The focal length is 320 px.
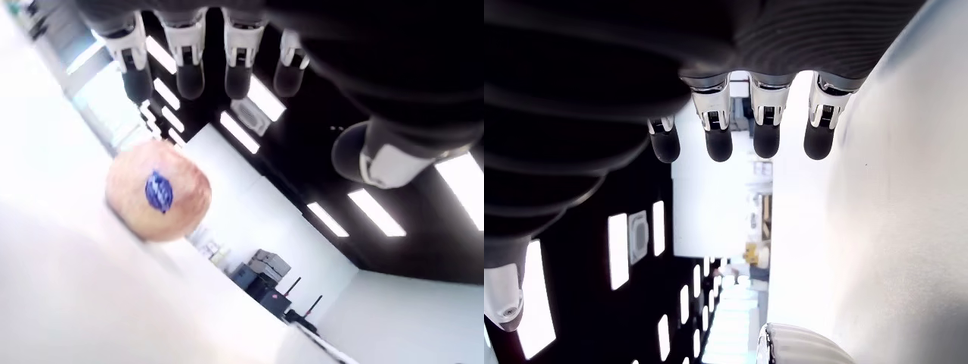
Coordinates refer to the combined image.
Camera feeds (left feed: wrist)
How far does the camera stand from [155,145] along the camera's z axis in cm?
24.5

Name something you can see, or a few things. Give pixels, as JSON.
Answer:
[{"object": "blue sticker", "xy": [158, 191]}]

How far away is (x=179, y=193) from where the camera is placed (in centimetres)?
23.3

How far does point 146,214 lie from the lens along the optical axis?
0.753 feet
